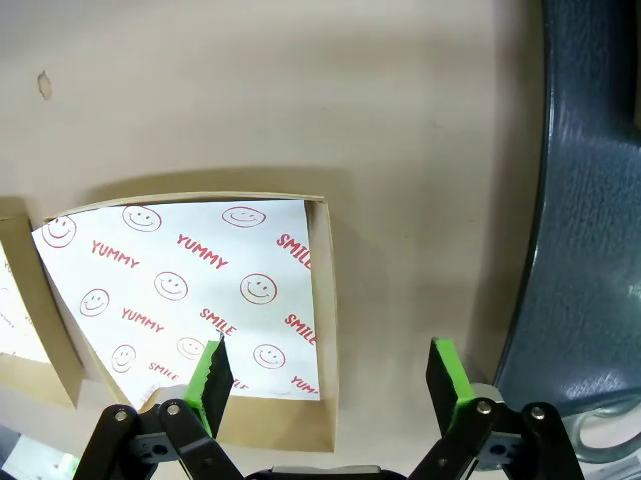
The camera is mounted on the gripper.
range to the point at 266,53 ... 127 mm.
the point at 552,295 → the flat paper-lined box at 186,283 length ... 183 mm.
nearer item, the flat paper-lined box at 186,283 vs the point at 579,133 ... The point at 579,133.
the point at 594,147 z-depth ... 124 mm.
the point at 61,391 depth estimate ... 203 mm.
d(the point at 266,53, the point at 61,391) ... 260 mm.
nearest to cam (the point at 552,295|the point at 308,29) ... The point at 308,29.
